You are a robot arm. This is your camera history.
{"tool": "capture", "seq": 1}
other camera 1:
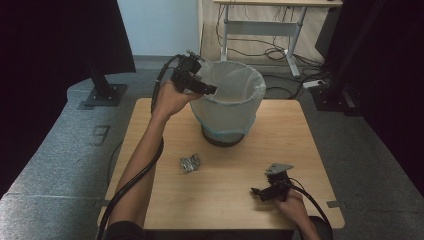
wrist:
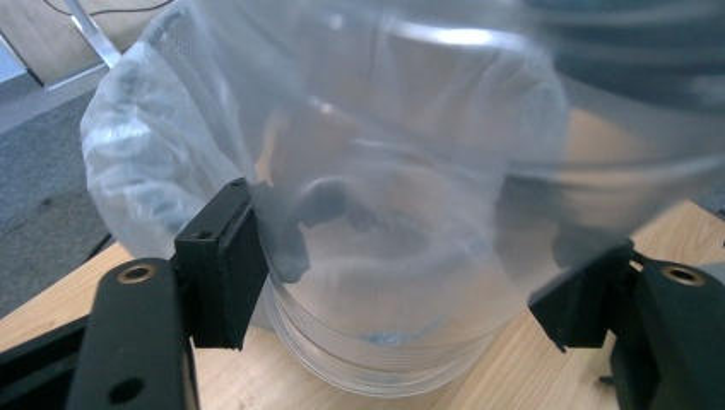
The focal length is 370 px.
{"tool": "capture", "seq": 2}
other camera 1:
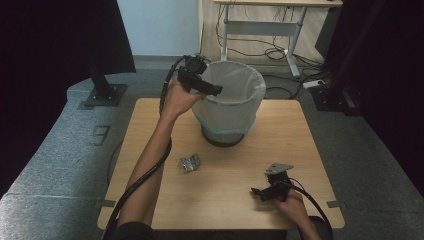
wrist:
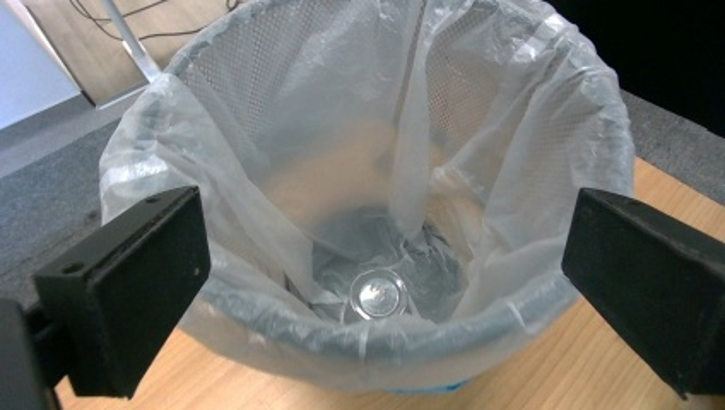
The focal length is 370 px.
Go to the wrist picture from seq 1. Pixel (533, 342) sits 39.5 cm from the camera.
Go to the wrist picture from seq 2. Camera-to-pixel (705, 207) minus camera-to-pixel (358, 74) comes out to 18.4 cm.
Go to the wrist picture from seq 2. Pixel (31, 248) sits 113.9 cm from the camera.
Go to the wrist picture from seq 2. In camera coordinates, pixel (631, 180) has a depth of 15.4 cm.
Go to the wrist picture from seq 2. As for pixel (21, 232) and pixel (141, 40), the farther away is pixel (141, 40).
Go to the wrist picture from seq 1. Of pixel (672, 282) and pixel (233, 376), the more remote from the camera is pixel (233, 376).
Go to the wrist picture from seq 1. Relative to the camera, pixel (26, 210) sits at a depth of 112.0 cm.
